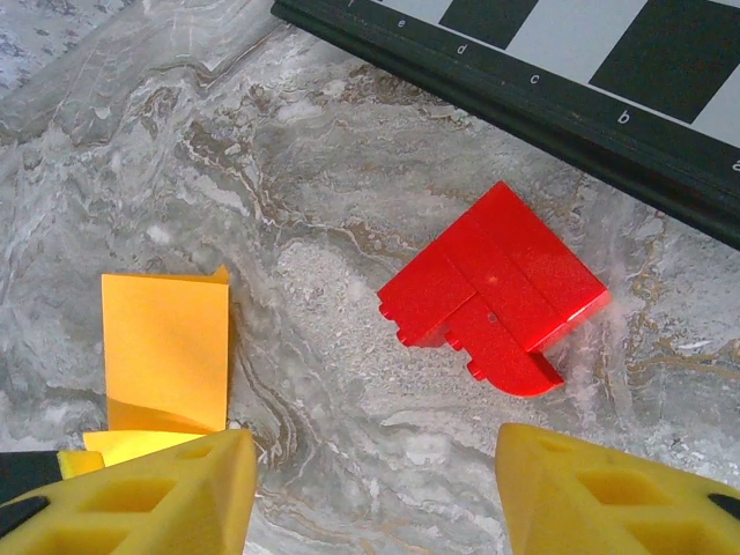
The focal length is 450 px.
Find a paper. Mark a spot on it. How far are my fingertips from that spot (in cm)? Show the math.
Where the fingertips would meet: pixel (376, 449), depth ≈ 9.3 cm
Paper: pixel (165, 323), depth ≈ 30.2 cm
Forward = object depth - fingertip depth = 30.2 - 9.3 = 20.9 cm
Right of the fingertips ≈ -13.9 cm
Down from the fingertips ≈ -0.5 cm
Total distance = √(forward² + right² + down²) = √(20.9² + (-13.9)² + (-0.5)²) = 25.1 cm
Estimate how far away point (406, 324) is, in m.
0.206
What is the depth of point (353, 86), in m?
0.286
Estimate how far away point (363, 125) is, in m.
0.277
